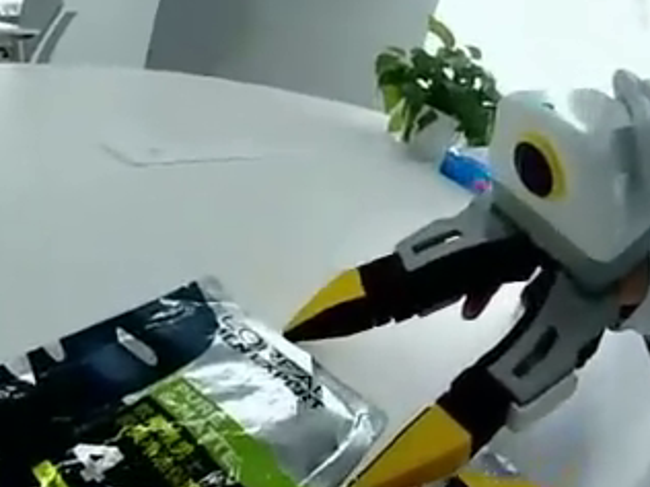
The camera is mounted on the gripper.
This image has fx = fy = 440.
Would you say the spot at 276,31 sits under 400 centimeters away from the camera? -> Yep.
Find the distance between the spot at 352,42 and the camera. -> Roughly 267.1 centimeters from the viewpoint.
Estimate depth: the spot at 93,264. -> Maybe 21.1 centimeters.
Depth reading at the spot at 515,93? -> Estimated at 16.5 centimeters.
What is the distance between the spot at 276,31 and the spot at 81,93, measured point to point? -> Straight line: 266.9 centimeters.
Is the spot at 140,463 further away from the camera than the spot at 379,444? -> Nope.
